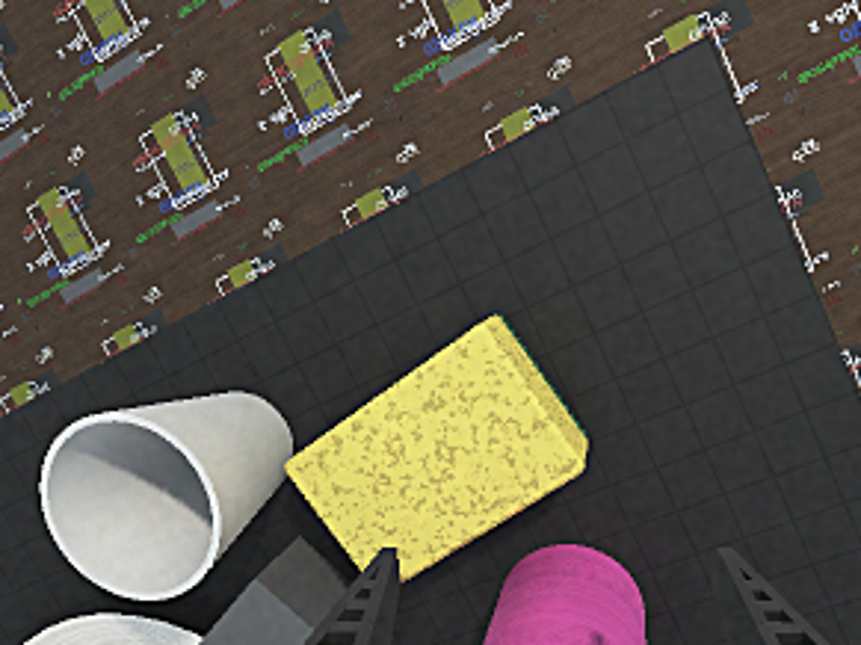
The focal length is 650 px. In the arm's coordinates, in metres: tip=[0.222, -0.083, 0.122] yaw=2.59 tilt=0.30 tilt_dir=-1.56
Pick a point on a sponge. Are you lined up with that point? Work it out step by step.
Sponge: pixel (442, 454)
Spot straight below the gripper: (587, 415)
Error right in the picture ~ -0.056 m
Error up in the picture ~ -0.008 m
Picture right, in the arm's axes = (cos(yaw), sin(yaw)) = (cos(2.59), sin(2.59)) = (-0.852, 0.524)
Picture up, in the arm's axes = (-sin(yaw), cos(yaw)) = (-0.524, -0.852)
Move = error right * picture right + error up * picture up = -0.056 * (-0.852, 0.524) + (-0.008) * (-0.524, -0.852) = (0.052, -0.023) m
Goal = tip + move = (0.222, -0.083) + (0.052, -0.023) = (0.274, -0.106) m
Distance to move = sqrt(0.052**2 + (-0.023)**2) = 0.057 m
Lined up (within 0.02 m)? 0.057 >= 0.02, so no
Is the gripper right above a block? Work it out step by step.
Block: pixel (270, 619)
Spot straight below the gripper: (587, 415)
Error right in the picture ~ -0.136 m
Error up in the picture ~ -0.090 m
Picture right, in the arm's axes = (cos(yaw), sin(yaw)) = (cos(2.59), sin(2.59)) = (-0.852, 0.524)
Picture up, in the arm's axes = (-sin(yaw), cos(yaw)) = (-0.524, -0.852)
Move = error right * picture right + error up * picture up = -0.136 * (-0.852, 0.524) + (-0.090) * (-0.524, -0.852) = (0.163, 0.005) m
Goal = tip + move = (0.222, -0.083) + (0.163, 0.005) = (0.385, -0.078) m
Distance to move = sqrt(0.163**2 + 0.005**2) = 0.163 m
Lined up (within 0.02 m)? 0.163 >= 0.02, so no
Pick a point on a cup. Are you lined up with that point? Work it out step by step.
Cup: pixel (155, 495)
Spot straight below the gripper: (587, 415)
Error right in the picture ~ -0.193 m
Error up in the picture ~ -0.038 m
Picture right, in the arm's axes = (cos(yaw), sin(yaw)) = (cos(2.59), sin(2.59)) = (-0.852, 0.524)
Picture up, in the arm's axes = (-sin(yaw), cos(yaw)) = (-0.524, -0.852)
Move = error right * picture right + error up * picture up = -0.193 * (-0.852, 0.524) + (-0.038) * (-0.524, -0.852) = (0.184, -0.069) m
Goal = tip + move = (0.222, -0.083) + (0.184, -0.069) = (0.406, -0.152) m
Distance to move = sqrt(0.184**2 + (-0.069)**2) = 0.197 m
Lined up (within 0.02 m)? 0.197 >= 0.02, so no
